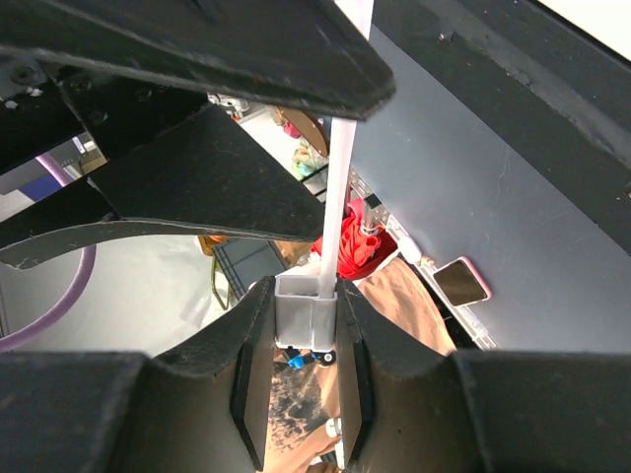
The range offset of the point at <113, 258> beyond the point at <369, 199> is 196 centimeters.
The point at <177, 287> is at a depth of 271 centimeters.
Relative to the camera, the point at <398, 94> sits at a depth of 56 centimeters.
Of the point at <231, 273> and the point at <619, 191>, the camera is farther from the point at <231, 273>.
The point at <40, 292> appears at a camera distance of 254 centimeters.
The point at <113, 258> lies at a distance from the point at <40, 292> of about 49 centimeters.
